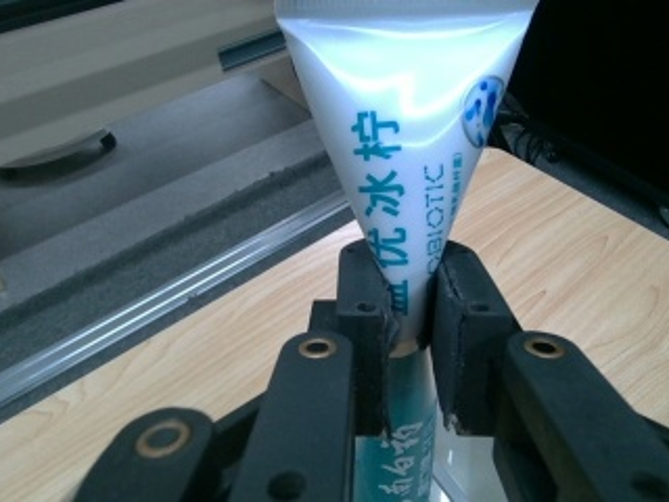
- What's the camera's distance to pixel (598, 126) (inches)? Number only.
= 48
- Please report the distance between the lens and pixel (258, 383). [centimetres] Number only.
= 35
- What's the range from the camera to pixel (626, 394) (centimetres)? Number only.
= 32
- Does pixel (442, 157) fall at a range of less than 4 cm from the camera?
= nope
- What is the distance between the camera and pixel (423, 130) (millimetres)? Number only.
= 73
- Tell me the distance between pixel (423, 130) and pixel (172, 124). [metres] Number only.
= 1.91
